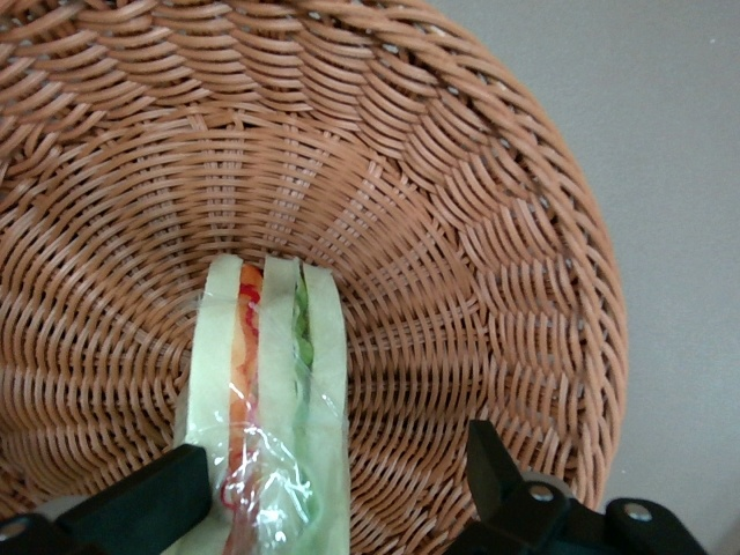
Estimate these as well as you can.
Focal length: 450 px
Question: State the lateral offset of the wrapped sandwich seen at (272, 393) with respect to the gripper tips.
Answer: Left 1.9cm.

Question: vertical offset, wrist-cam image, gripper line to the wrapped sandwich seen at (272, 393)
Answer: Up 2.3cm.

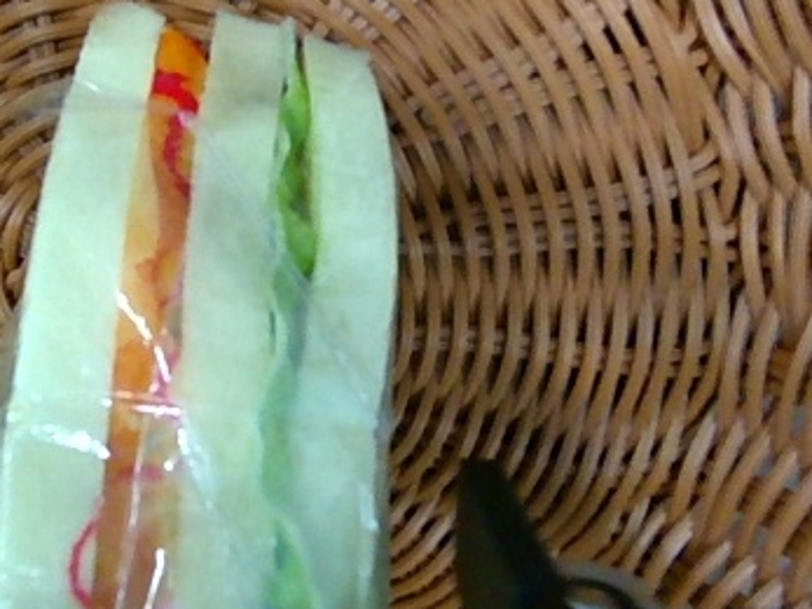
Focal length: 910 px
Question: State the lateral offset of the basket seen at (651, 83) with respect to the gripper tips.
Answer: Right 7.6cm.

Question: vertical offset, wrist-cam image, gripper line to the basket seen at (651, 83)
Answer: Up 7.1cm.

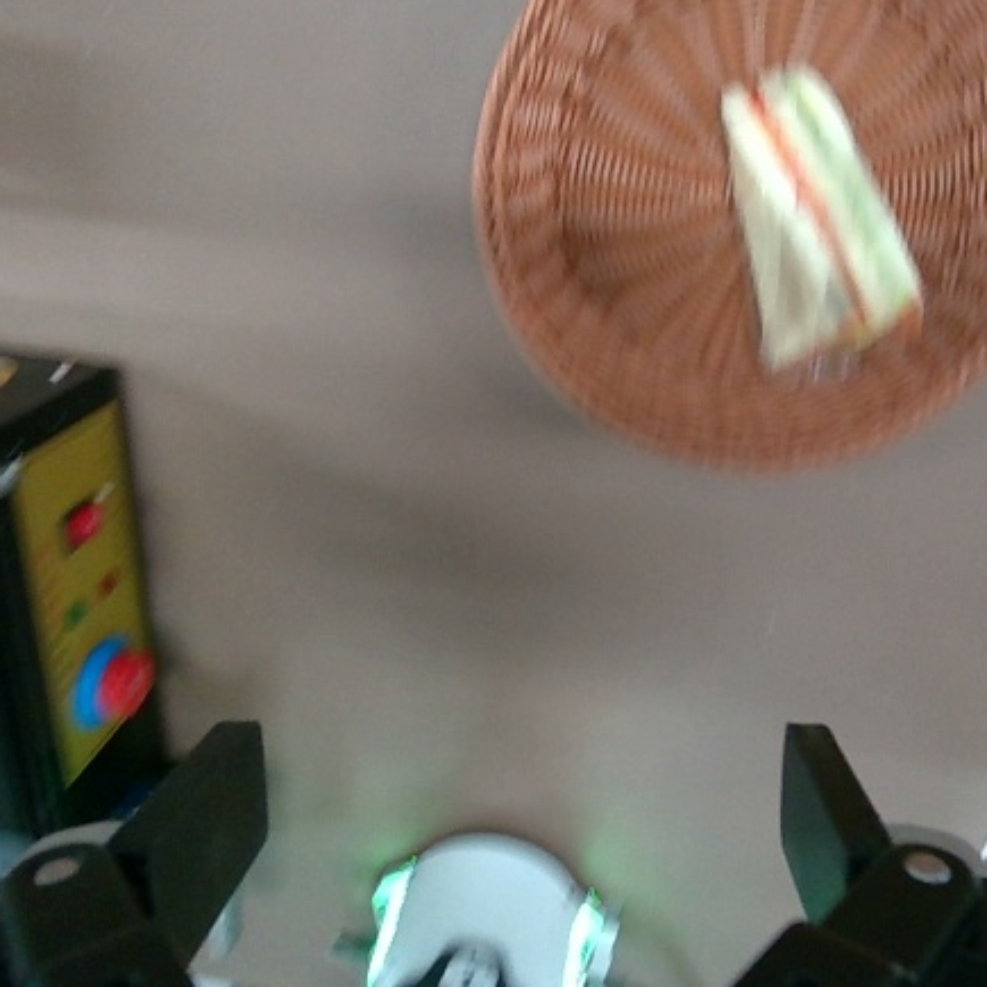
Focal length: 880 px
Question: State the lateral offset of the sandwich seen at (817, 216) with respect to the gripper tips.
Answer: Right 11.4cm.

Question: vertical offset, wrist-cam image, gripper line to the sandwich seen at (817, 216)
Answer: Up 11.9cm.

